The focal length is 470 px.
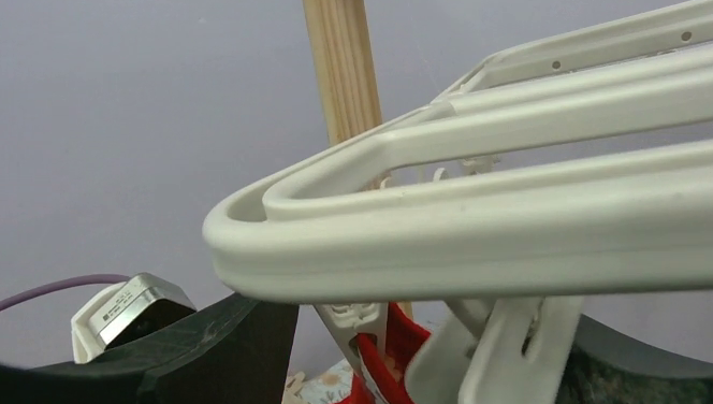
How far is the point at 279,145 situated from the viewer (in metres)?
0.76

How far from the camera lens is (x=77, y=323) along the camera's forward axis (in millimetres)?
255

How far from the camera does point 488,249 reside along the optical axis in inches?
2.74

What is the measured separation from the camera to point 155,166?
0.64m

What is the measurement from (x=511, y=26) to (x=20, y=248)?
0.64 m

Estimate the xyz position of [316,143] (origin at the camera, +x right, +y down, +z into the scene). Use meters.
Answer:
(-0.067, -0.099, 0.798)

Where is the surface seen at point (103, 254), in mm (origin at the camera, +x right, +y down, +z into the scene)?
(-319, 67, 608)

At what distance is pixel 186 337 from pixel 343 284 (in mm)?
31

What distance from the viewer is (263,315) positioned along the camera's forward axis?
108mm

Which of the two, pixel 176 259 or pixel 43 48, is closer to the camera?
pixel 43 48

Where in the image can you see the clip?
(366, 338)

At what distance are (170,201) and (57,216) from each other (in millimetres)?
130

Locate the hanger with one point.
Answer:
(533, 231)

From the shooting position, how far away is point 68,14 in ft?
1.84

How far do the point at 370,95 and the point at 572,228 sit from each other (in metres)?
0.32

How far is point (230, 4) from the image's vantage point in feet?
2.24

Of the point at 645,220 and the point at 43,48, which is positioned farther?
the point at 43,48

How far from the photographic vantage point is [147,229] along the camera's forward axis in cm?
63.9

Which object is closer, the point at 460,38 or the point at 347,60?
the point at 347,60
